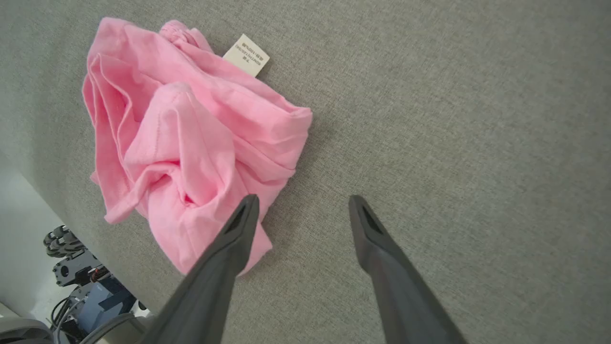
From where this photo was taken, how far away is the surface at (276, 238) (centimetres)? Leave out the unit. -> 18.6
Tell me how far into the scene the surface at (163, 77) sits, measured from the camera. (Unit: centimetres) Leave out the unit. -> 16.6
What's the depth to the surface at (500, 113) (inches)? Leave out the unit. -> 6.4
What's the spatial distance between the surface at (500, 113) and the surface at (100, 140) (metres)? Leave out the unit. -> 0.290
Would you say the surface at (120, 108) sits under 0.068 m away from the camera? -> No
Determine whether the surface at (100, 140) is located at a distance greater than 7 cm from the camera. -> Yes
